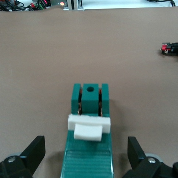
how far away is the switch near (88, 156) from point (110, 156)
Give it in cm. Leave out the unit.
1.9
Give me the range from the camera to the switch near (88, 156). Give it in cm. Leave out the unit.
12.5
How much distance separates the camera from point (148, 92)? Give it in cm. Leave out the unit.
22.5
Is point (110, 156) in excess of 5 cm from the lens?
Yes
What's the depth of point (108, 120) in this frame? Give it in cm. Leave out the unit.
12.9
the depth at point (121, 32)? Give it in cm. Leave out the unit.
40.4
